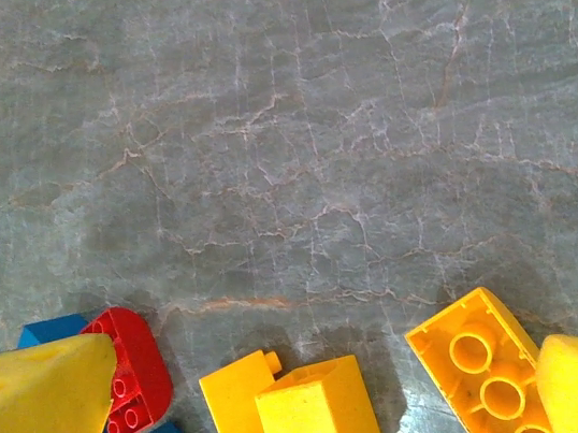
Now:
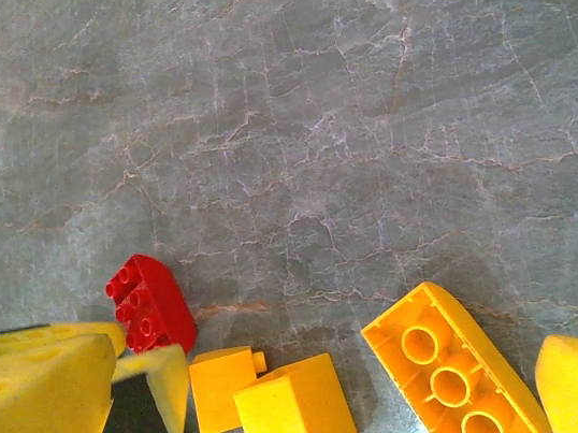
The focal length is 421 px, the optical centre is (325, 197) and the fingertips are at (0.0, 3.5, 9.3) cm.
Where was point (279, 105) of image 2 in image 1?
[312, 90]
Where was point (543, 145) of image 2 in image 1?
out of view
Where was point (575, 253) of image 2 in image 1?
out of view
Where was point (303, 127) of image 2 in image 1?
[338, 114]
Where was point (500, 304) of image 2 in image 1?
[549, 312]
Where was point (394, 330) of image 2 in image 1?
[441, 336]
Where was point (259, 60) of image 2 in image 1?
[290, 39]
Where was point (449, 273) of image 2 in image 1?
[495, 277]
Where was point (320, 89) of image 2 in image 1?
[360, 75]
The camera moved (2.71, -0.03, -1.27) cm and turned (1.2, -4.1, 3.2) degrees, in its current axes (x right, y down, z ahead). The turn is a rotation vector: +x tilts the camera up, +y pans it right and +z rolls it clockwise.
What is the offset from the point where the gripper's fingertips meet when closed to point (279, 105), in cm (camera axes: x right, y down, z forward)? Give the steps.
In image 1: (312, 90)
Lens distortion: small
With the camera's turn undone = (312, 90) rotated by (-1.2, 4.1, -3.2) degrees = (336, 99)
Disparity in x = 336 − 279 = 57 px
Pixels from centre = 336 − 325 = 11 px
Depth = (focal length × move right − pixels from centre × move ahead) ÷ disparity = (421 × 2.71 − 11 × (-1.27)) ÷ 57 = (1140.91 − (-13.97)) ÷ 57 = 1154.88 ÷ 57 = 20.3 cm
Right of the camera = (x − centre x) × depth ÷ focal length = (279 − 325) × 20.3 ÷ 421 = -2.2 cm
Down from the camera = (y − centre y) × depth ÷ focal length = (105 − 197) × 20.3 ÷ 421 = -4.4 cm
From the fingertips = (right, down, depth) − fingertips = (-2.2, -4.4, 20.3) − (0.0, 3.5, 9.3) = (-2.2, -7.9, 11.0) cm
Between the fingers? no
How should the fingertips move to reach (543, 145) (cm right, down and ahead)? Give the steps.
In image 1: out of view, so can't triangulate
Depth ≈ 14.5 cm
Right of the camera = (x − centre x) × depth ÷ focal length = (543 − 325) × 14.5 ÷ 421 = 7.5 cm
Down from the camera = (y − centre y) × depth ÷ focal length = (145 − 197) × 14.5 ÷ 421 = -1.8 cm
From the fingertips = (right, down, depth) − fingertips = (7.5, -1.8, 14.5) − (0.0, 3.5, 9.3) = (7.5, -5.3, 5.2) cm
Between the fingers? no
